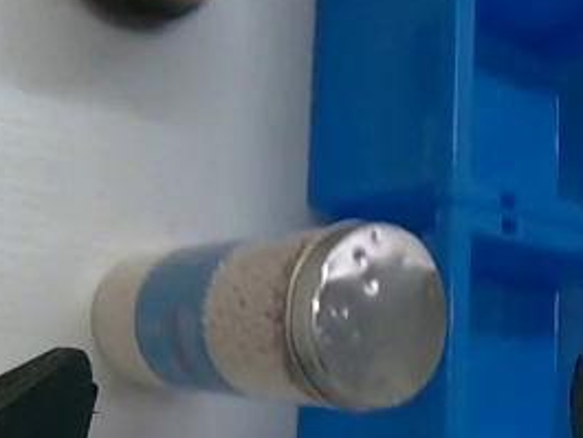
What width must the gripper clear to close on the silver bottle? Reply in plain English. The silver bottle: about 5 centimetres.
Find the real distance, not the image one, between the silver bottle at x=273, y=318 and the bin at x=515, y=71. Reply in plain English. Around 35 centimetres.
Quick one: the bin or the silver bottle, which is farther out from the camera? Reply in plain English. the bin
